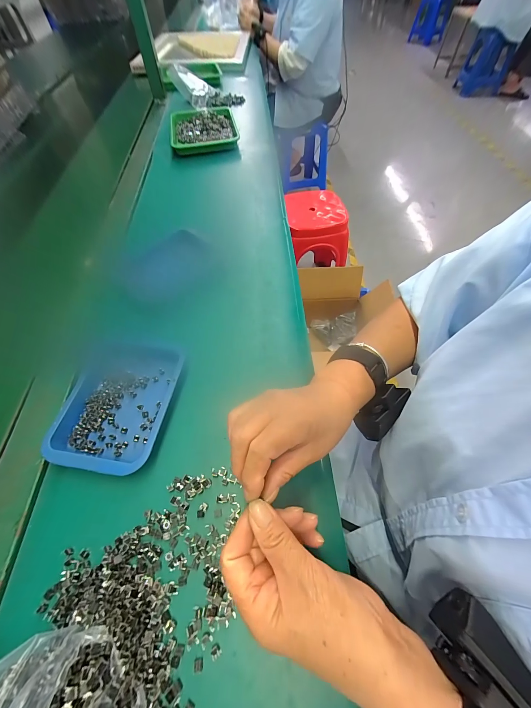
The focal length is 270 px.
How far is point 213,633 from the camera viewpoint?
0.723ft

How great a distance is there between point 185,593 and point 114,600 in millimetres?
55

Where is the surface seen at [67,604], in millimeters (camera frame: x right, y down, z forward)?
(-167, 211, 231)

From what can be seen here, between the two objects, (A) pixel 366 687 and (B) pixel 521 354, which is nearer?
(A) pixel 366 687

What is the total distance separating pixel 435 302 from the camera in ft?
0.939

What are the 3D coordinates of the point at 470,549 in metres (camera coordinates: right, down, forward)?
(0.134, 0.128, 0.179)

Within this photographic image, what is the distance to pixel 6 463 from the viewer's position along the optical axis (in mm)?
289

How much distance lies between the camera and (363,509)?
354 millimetres

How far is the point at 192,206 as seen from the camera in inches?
22.42

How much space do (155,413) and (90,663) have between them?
0.650 feet

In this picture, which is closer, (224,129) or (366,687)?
(366,687)

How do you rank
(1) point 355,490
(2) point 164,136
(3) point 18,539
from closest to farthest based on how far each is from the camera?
1. (3) point 18,539
2. (1) point 355,490
3. (2) point 164,136

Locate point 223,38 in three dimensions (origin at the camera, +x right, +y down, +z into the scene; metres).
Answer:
(-0.201, -1.507, 1.310)

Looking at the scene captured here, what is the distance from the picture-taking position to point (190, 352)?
0.371m

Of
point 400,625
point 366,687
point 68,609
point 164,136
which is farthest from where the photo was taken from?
point 164,136

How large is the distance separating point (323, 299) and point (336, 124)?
1.277 meters

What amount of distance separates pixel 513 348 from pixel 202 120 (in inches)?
35.35

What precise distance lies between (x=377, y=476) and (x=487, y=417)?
0.162 metres

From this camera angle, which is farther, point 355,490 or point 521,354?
point 355,490

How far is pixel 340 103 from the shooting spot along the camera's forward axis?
1.688 m

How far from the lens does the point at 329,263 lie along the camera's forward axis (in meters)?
1.538

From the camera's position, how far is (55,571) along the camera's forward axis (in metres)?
0.247

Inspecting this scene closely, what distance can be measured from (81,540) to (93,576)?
0.115 ft
